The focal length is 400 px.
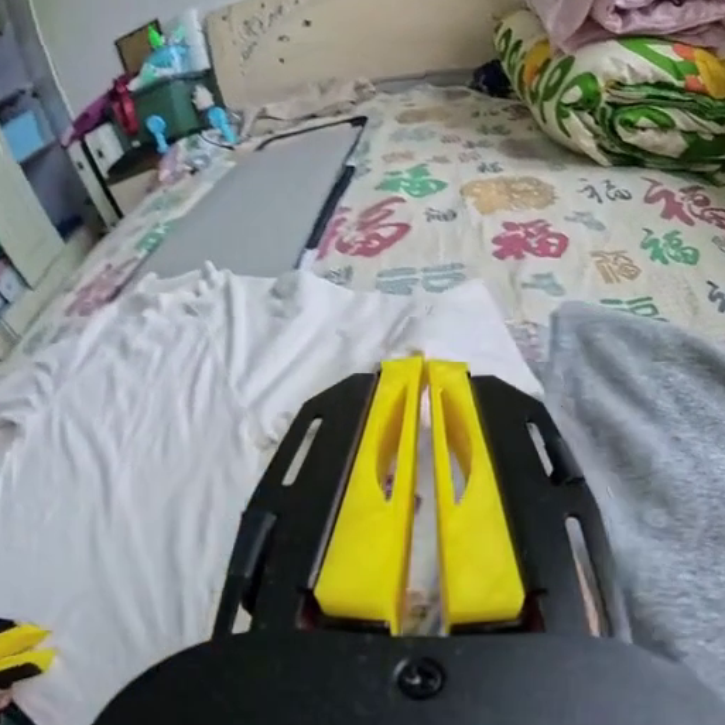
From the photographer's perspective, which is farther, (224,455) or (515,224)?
(515,224)

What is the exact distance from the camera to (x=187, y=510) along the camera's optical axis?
677 mm

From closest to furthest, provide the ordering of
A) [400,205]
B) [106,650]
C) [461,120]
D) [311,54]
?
[106,650], [400,205], [461,120], [311,54]

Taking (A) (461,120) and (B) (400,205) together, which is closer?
(B) (400,205)

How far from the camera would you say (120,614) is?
565 millimetres

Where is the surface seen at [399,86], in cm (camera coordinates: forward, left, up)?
(281.2, -23.5, 224.4)

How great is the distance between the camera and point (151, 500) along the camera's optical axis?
27.96 inches

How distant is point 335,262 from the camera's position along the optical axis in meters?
1.163

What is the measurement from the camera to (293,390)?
32.73 inches

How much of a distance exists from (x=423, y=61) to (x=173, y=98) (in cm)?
226.2

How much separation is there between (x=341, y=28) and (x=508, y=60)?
65.43 inches

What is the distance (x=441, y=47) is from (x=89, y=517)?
12.079ft

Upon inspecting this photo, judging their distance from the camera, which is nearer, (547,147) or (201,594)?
(201,594)

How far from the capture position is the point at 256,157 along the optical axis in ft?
7.427

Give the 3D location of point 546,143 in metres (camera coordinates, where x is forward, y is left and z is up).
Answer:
(1.560, -0.820, 1.027)

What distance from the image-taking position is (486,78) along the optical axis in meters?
2.335

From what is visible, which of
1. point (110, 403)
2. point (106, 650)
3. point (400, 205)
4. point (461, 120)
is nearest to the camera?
point (106, 650)

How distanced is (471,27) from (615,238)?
273.4cm

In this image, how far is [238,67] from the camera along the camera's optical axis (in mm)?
3147

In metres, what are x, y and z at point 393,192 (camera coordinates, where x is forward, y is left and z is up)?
(1.424, -0.106, 0.637)

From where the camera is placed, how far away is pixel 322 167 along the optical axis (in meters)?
1.782

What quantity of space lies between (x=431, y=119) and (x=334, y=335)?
6.030ft

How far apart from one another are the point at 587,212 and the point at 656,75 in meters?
0.710
